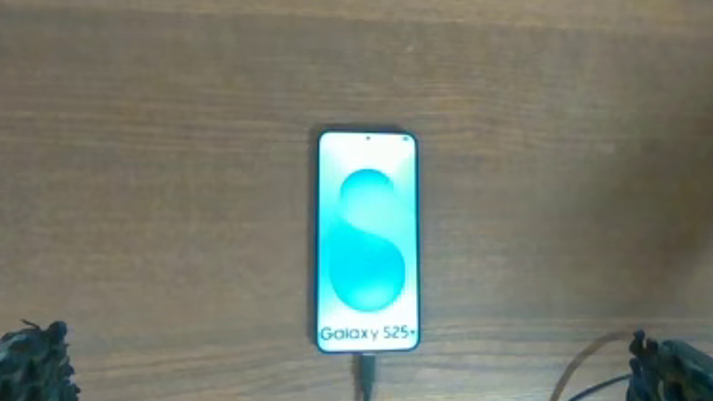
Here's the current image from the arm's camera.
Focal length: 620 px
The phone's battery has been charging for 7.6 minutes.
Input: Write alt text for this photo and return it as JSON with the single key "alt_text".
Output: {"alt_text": "Top-down view of a lit smartphone plugged into a cable on a brown wood-grain surface"}
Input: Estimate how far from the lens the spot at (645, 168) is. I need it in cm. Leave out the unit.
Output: 50.9
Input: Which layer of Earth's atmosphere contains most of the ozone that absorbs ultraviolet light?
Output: The stratosphere contains most of the ozone that absorbs ultraviolet light.
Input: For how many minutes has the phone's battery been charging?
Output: The phone's battery has been charging for 7.6 minutes.
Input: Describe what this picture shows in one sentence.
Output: A smartphone with a bright screen lies on a brown wood-grain surface with a cable at its bottom end, and dark gripper fingers show at the lower corners.
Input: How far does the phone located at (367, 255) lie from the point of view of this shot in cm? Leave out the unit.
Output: 45.0
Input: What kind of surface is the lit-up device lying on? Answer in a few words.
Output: On a brown wood-grain surface
